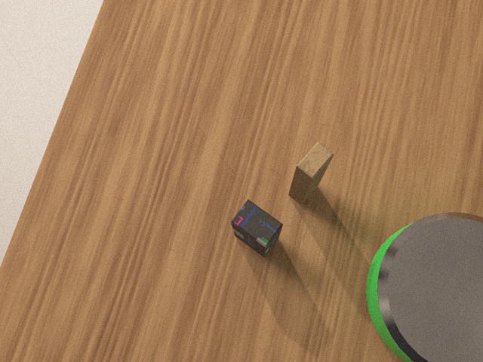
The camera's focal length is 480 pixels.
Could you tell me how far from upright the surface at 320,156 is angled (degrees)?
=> 90 degrees
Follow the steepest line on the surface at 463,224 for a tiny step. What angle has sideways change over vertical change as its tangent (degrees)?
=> 90 degrees
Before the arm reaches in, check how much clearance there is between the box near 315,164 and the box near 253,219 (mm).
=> 24 millimeters
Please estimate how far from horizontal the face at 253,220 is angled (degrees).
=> 0 degrees
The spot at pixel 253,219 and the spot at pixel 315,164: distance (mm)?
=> 41 millimeters
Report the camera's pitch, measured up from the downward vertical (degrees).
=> 15 degrees
